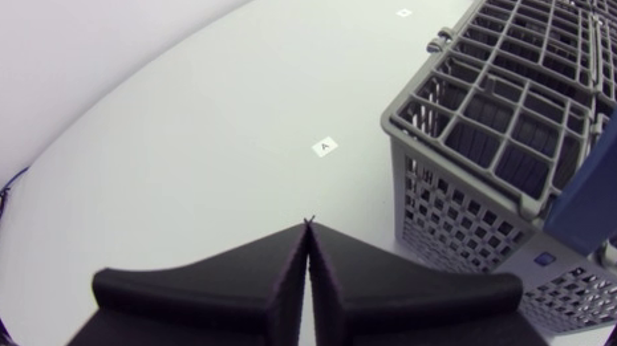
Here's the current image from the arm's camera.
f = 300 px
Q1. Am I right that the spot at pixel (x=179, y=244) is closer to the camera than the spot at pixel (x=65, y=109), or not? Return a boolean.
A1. true

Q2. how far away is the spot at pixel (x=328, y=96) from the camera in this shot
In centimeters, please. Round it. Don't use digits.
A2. twenty-eight centimetres

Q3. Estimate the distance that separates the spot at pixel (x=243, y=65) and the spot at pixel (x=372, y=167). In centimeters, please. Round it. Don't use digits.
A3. twenty-two centimetres

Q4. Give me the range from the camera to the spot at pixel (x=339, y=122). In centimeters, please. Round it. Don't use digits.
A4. twenty-six centimetres

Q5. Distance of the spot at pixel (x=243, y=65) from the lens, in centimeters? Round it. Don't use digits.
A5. thirty-five centimetres

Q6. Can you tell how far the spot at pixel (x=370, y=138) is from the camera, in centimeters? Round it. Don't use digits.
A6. twenty-four centimetres

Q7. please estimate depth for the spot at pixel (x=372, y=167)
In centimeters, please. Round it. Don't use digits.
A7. twenty-three centimetres

